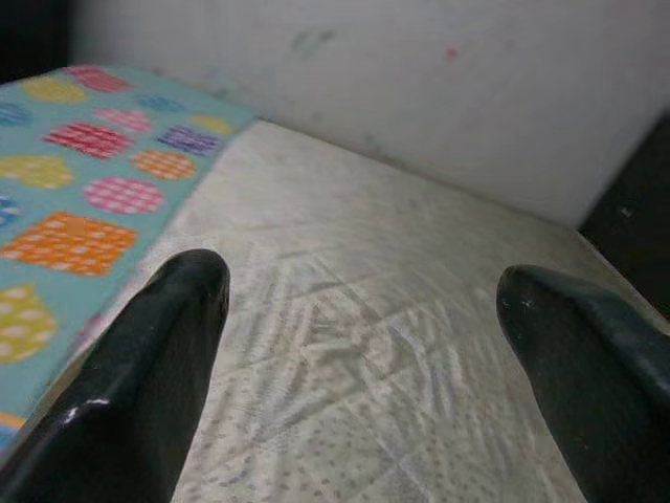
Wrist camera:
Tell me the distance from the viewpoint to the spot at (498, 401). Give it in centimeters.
62
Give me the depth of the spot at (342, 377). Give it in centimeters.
56
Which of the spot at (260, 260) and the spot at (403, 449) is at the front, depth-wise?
spot at (403, 449)
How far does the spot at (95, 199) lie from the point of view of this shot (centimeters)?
69
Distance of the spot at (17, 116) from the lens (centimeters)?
81
